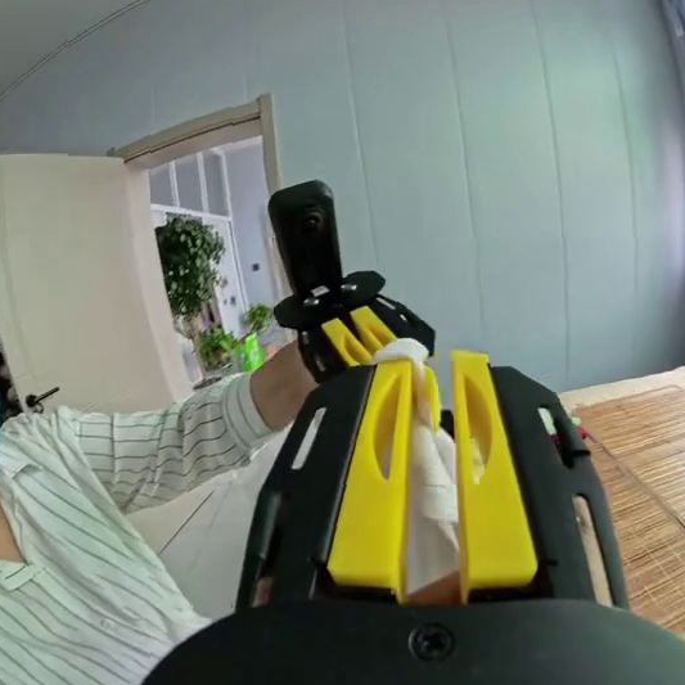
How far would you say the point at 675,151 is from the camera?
1.468m

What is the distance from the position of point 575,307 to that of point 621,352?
19.86 inches

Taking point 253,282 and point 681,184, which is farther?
point 253,282

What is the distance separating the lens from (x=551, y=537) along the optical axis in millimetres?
53

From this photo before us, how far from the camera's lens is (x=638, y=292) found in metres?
1.740

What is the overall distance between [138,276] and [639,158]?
321.7cm

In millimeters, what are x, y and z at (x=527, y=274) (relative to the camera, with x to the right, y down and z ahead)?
(1016, -401, 1806)

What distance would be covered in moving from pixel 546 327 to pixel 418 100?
147.7cm

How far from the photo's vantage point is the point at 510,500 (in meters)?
0.062

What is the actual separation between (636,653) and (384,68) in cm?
220.2

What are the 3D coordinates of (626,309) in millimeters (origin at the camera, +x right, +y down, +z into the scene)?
(1763, -248, 1775)

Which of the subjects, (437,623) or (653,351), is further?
(653,351)

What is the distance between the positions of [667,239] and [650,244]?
6.40 inches

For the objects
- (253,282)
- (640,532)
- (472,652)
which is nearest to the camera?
(472,652)

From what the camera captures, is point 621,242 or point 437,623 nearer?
point 437,623

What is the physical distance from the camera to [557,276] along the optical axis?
70.44 inches

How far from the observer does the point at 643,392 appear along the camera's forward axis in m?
1.189

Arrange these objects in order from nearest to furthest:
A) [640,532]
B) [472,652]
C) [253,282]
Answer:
[472,652] → [640,532] → [253,282]

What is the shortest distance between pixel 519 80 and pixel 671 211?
1.309m

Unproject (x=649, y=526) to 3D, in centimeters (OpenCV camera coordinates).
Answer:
(75.8, 47.6, 60.3)

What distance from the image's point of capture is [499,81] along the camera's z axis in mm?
1570

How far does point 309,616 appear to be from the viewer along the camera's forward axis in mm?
48

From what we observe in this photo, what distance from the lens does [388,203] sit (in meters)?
1.799
